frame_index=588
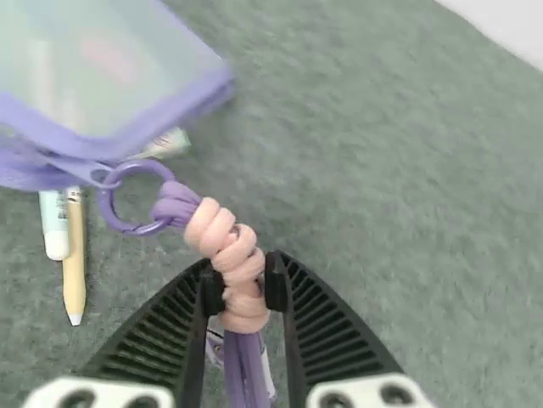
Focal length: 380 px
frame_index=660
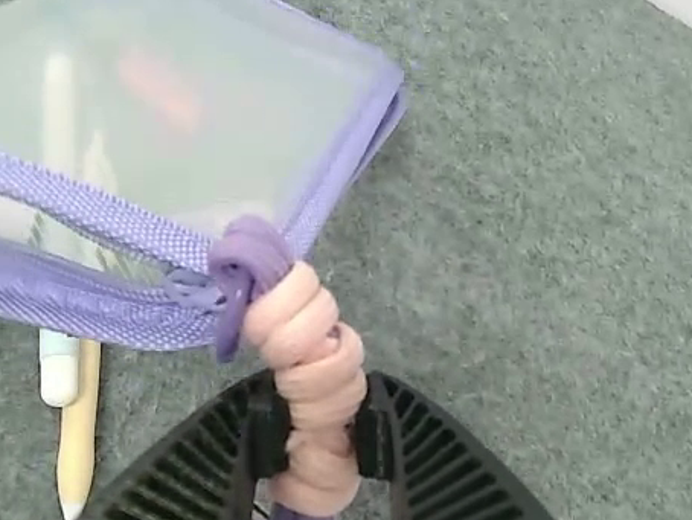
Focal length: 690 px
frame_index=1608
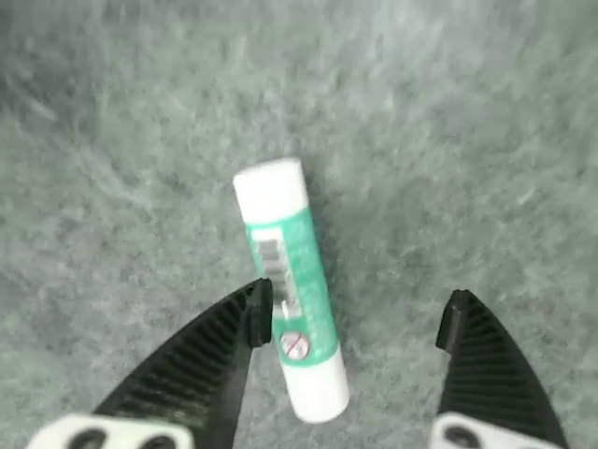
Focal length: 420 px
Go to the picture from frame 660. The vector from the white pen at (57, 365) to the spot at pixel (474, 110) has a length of 259 millimetres.
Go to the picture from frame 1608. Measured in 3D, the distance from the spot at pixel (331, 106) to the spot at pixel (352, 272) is 54 millimetres.
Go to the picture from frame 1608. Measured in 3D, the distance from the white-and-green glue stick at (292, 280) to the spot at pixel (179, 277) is 44 millimetres.
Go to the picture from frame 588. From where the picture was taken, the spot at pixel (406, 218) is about 351 millimetres away.
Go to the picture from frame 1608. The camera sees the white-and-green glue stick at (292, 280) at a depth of 118 millimetres.
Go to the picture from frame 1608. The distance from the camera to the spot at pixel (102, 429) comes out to 71 millimetres.
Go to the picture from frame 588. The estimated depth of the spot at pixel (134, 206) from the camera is 249 millimetres.
